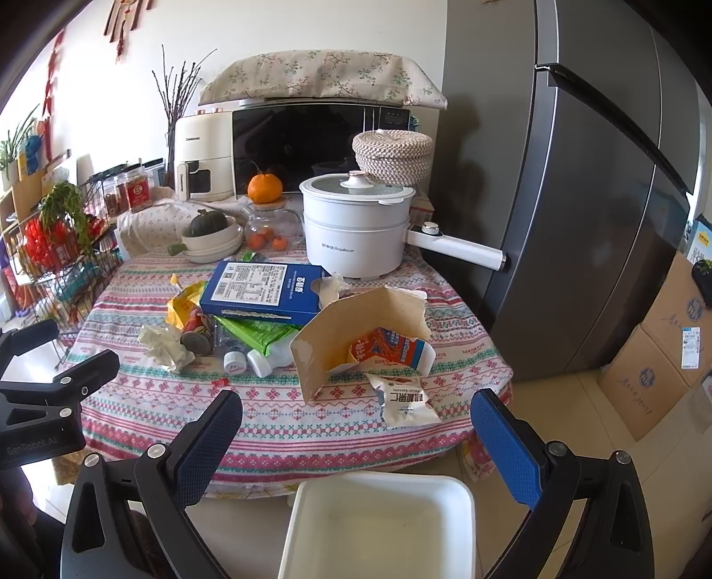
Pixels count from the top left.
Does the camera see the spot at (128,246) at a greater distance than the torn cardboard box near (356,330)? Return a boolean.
true
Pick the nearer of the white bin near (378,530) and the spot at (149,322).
the white bin near (378,530)
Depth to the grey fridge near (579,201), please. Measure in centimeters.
approximately 36.3 cm
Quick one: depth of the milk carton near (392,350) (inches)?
approximately 14.7 in
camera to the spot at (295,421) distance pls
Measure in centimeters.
approximately 30.7 cm
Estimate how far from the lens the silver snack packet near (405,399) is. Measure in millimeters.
approximately 301 mm
